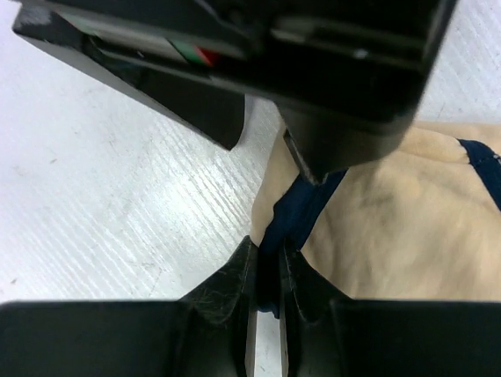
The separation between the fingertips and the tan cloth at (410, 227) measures 2.3 inches.
